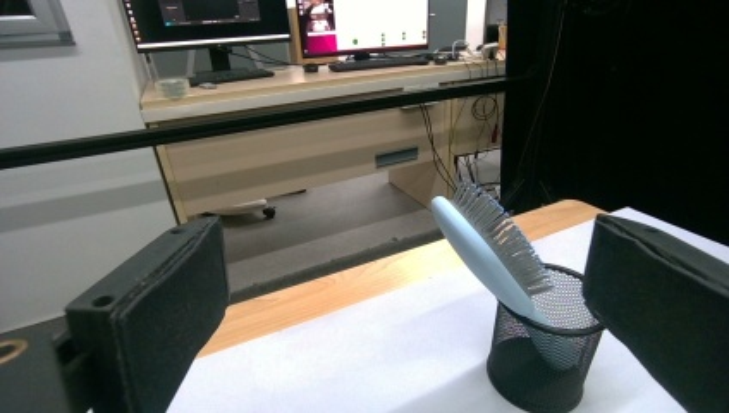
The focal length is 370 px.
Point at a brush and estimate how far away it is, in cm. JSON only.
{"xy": [487, 238], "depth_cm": 23.3}
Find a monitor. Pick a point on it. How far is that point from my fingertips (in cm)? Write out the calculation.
Where the fingertips would meet: at (397, 231), depth ≈ 11.4 cm
Monitor: at (348, 28), depth ≈ 165.2 cm
Forward = object depth - fingertip depth = 165.2 - 11.4 = 153.8 cm
Right of the fingertips ≈ -8.7 cm
Down from the fingertips ≈ -79.8 cm
Straight-line distance = √(forward² + right² + down²) = √(153.8² + (-8.7)² + (-79.8)²) = 173.5 cm
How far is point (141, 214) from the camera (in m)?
1.258
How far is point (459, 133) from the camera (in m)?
1.734
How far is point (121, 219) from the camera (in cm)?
123.5
